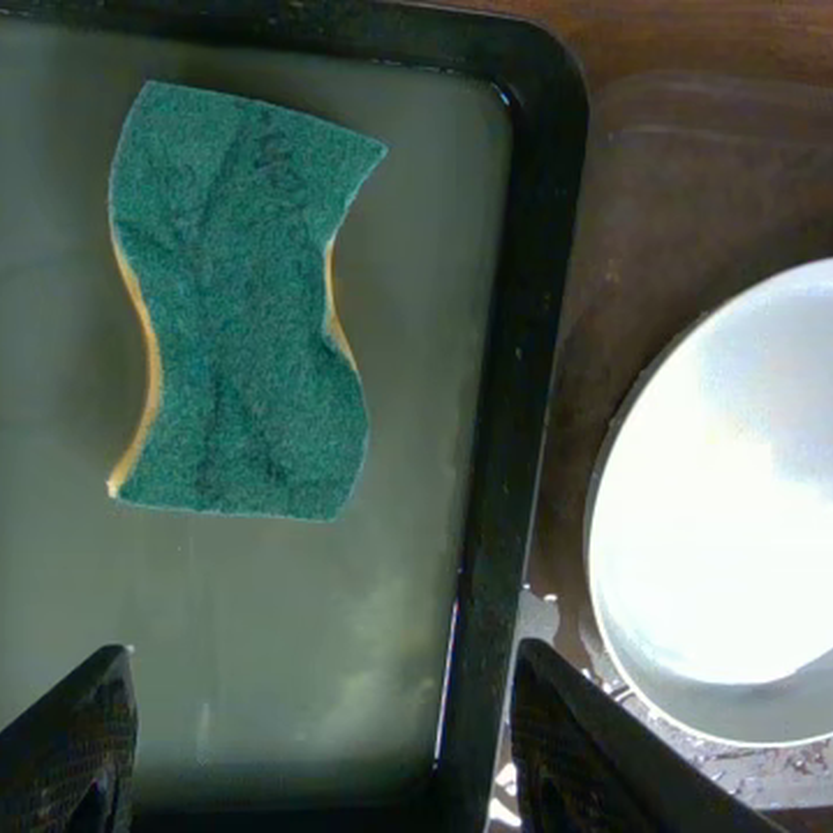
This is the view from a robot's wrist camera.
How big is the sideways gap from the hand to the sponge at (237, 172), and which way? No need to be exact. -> left by 1 in
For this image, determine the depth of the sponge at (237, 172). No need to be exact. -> 8 in
